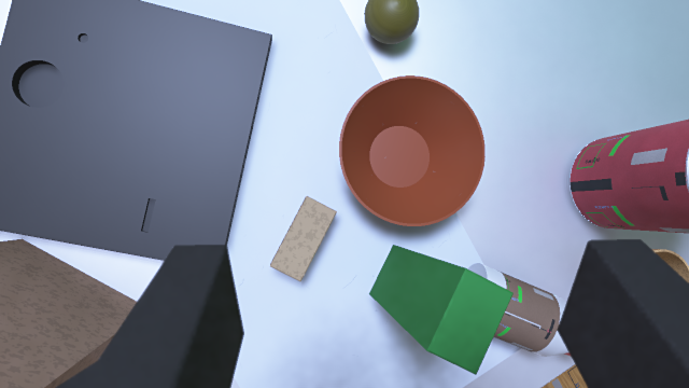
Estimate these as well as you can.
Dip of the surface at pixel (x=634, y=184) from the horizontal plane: 90°
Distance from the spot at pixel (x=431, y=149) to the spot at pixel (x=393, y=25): 9.4 cm
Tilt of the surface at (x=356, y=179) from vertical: 36°
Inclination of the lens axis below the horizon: 82°
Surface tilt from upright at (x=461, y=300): 90°
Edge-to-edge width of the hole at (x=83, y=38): 0.7 cm
